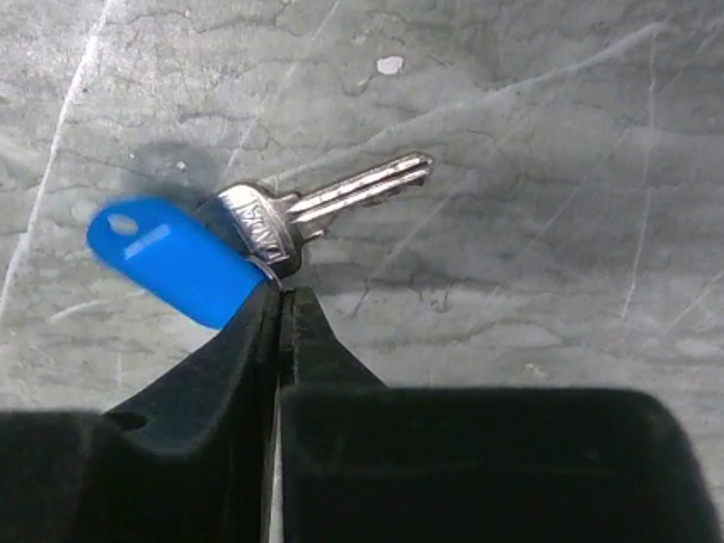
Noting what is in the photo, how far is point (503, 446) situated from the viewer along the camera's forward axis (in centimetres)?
4.3

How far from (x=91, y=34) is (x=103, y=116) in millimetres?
17

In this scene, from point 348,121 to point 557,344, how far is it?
3.03 inches

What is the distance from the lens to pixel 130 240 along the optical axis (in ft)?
0.455

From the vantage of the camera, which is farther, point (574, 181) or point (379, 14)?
point (574, 181)

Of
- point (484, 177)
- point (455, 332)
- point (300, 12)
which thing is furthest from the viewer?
point (455, 332)

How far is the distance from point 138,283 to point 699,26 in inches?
4.73

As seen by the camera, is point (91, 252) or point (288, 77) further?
point (91, 252)

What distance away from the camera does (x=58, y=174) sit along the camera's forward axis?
139 mm

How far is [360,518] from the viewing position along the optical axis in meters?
0.040

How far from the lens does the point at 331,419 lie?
43 millimetres

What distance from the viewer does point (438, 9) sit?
115 millimetres

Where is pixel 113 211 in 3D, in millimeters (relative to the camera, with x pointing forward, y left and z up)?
(141, 54, 13)

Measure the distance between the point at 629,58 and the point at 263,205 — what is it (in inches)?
2.98

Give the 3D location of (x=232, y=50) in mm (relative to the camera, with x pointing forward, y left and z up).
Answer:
(120, 24, 41)

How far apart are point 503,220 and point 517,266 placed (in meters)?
0.013

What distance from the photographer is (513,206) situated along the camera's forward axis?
141mm

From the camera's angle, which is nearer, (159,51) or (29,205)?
(159,51)

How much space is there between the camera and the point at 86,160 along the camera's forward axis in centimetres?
13.6

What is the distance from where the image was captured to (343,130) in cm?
13.0

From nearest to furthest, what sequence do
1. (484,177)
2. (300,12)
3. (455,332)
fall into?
(300,12) < (484,177) < (455,332)

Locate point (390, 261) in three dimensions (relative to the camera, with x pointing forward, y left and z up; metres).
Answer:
(0.151, -0.006, 0.003)

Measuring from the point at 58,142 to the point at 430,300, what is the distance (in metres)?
0.089
